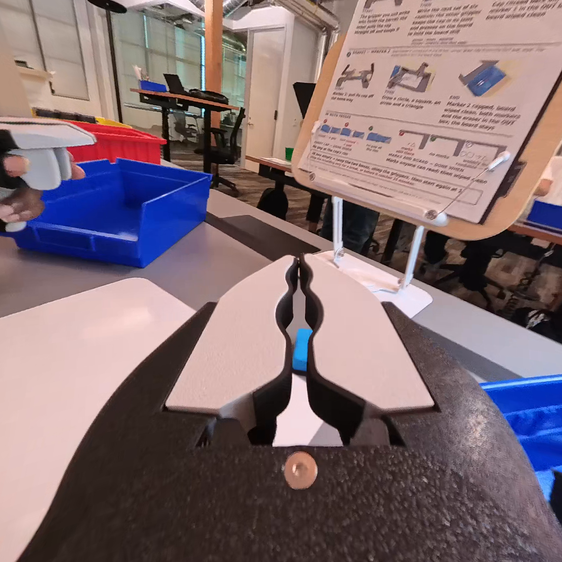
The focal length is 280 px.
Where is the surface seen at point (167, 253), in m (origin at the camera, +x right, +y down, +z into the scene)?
(-0.191, -0.048, 0.488)

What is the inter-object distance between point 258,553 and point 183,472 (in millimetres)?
18

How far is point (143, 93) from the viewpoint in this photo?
3.37 meters

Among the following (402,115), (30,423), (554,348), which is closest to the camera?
(30,423)

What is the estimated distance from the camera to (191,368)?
0.246 feet

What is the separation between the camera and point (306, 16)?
4028mm

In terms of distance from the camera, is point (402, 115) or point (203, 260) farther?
point (203, 260)

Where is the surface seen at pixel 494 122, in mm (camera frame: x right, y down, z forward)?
(236, -176, 287)

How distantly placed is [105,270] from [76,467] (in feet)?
1.38

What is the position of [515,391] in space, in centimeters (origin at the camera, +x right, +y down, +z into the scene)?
(15.1, 7.0, 16.9)

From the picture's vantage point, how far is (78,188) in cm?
53.4

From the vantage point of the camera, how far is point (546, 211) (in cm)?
125.2

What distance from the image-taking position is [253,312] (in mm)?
92

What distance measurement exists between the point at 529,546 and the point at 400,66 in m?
0.47

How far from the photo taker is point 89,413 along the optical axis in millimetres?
230

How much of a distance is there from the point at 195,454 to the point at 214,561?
16mm

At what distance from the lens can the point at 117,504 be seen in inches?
1.90

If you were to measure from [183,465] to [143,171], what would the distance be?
2.311 feet

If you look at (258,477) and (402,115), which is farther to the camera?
(402,115)

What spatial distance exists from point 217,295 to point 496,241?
4.982ft

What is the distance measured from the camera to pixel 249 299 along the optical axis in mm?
98

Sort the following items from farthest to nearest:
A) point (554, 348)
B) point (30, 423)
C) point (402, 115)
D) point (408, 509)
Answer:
point (554, 348) > point (402, 115) > point (30, 423) > point (408, 509)

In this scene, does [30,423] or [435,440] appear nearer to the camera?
[435,440]
